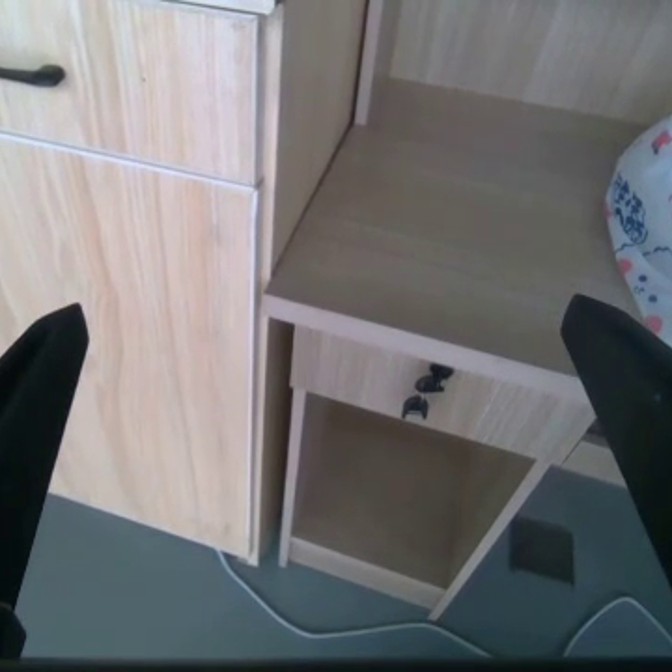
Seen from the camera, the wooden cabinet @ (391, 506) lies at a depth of 39.2 in.
